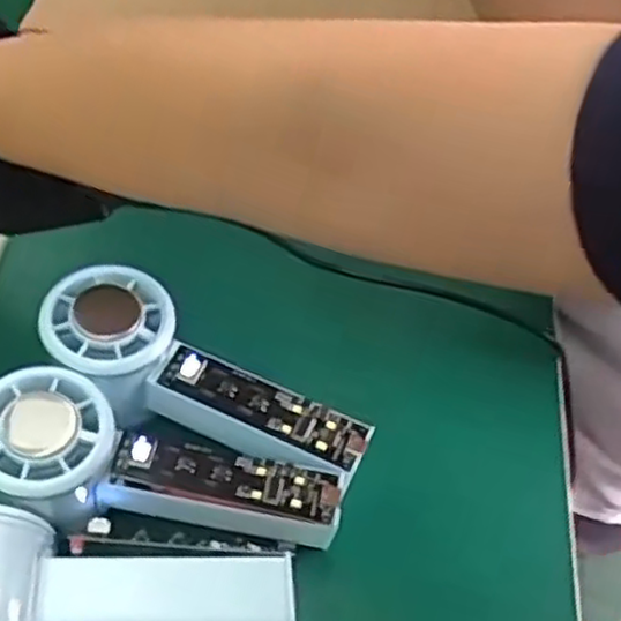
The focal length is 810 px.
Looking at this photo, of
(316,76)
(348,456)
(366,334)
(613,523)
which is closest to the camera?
(316,76)

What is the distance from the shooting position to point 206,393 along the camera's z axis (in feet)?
1.14

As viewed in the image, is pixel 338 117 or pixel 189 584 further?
pixel 189 584

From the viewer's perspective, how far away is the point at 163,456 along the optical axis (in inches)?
12.66

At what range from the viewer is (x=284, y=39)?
9.63 inches

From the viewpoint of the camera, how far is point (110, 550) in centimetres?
30.6

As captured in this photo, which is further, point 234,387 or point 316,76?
point 234,387

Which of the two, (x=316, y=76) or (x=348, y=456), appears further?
(x=348, y=456)

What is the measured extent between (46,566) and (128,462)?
52 mm

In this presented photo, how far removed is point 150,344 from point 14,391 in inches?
2.38

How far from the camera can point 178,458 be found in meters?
0.32

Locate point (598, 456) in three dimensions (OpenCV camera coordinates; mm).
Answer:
(179, 94, 525)

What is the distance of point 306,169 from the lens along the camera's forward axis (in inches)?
10.29

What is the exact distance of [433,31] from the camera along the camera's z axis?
0.24 meters

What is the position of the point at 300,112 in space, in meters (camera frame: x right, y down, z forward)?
(-0.004, -0.058, 0.251)

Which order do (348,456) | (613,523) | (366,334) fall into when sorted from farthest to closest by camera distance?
(613,523) > (366,334) > (348,456)

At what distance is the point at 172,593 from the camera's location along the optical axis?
0.980 ft

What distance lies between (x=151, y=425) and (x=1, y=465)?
8.6 cm

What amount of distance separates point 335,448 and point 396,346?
0.254 ft

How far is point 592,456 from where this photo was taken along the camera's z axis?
1.726 ft

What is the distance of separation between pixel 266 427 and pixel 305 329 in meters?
0.07

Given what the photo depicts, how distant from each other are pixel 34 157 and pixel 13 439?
111mm

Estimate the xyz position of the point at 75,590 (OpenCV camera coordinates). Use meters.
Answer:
(-0.090, 0.107, 0.292)
